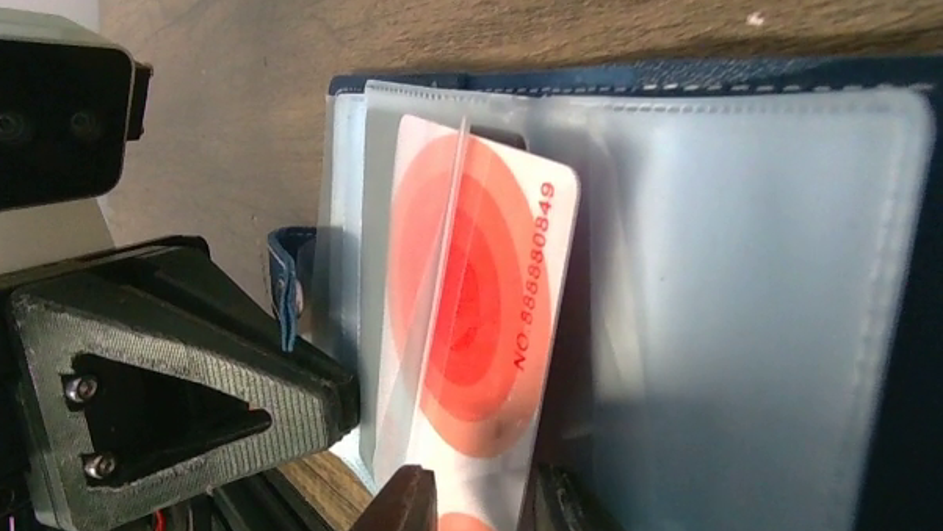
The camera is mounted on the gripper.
**How far is it, along the gripper's heading, from the fingertips to the credit card? Round it.**
0.02 metres

**how far should the hand go to the side and up or down to be in front of the credit card
Round it.**
left: 0.00 metres, up: 0.04 metres

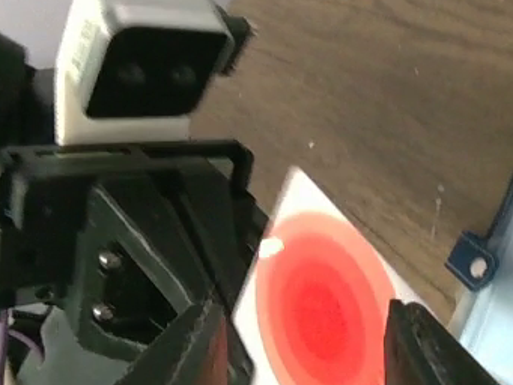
**How far is it, along the gripper's heading, from the fingertips to the red-circle card? Round it.**
0.04 metres

